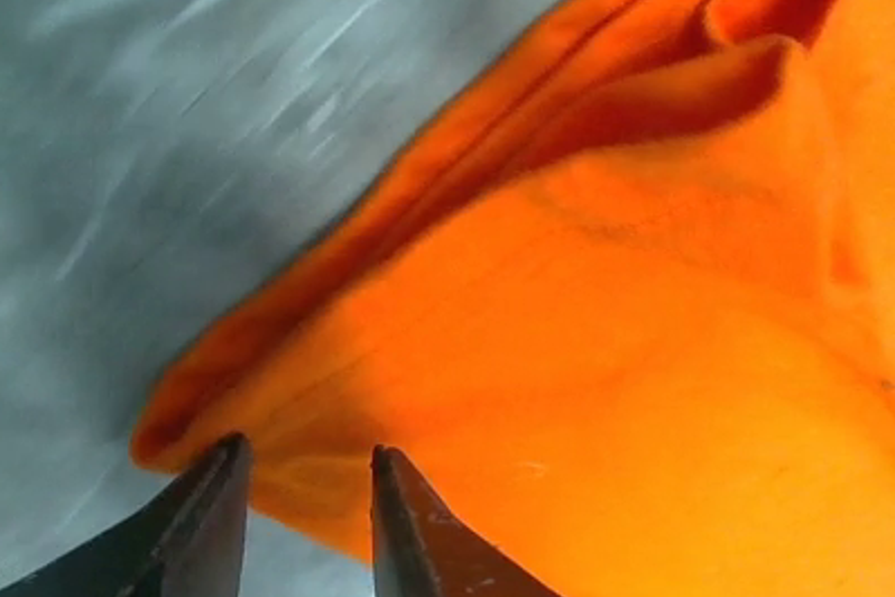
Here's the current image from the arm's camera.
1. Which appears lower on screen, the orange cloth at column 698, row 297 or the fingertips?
the fingertips
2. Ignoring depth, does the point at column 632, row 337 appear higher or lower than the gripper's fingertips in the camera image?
higher
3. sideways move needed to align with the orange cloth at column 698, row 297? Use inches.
right by 2.9 inches
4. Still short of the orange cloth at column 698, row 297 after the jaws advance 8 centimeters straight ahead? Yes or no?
no
